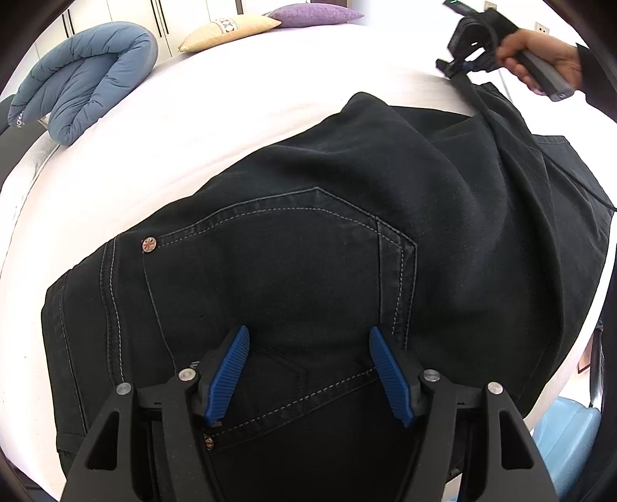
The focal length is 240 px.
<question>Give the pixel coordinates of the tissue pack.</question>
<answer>not in frame</answer>
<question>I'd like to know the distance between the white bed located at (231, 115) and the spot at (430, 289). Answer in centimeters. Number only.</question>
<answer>24.5</answer>
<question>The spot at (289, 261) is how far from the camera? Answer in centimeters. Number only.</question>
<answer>12.0</answer>
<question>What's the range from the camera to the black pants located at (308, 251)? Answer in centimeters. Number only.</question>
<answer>12.1</answer>
